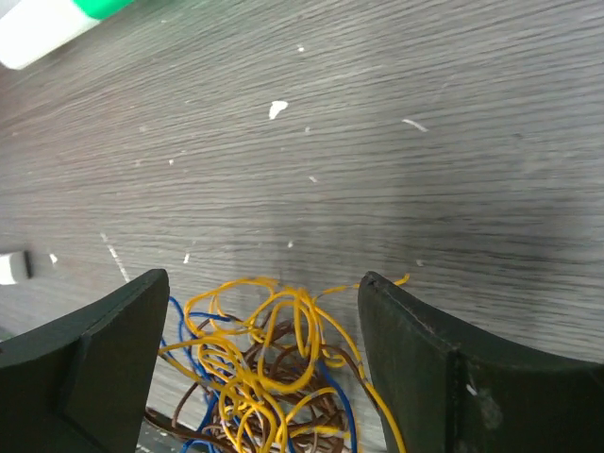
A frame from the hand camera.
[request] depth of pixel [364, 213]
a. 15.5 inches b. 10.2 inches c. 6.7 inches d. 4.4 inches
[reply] c. 6.7 inches
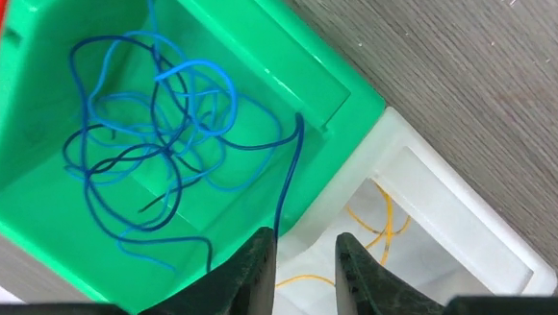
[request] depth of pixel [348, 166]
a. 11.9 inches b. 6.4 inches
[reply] b. 6.4 inches
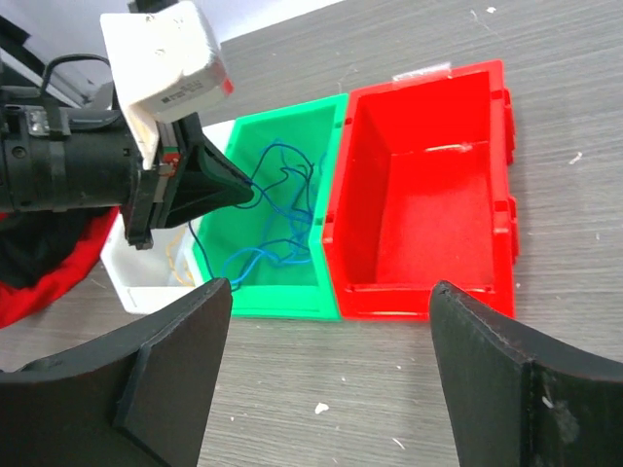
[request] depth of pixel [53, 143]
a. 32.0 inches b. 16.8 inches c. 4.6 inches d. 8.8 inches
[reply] d. 8.8 inches
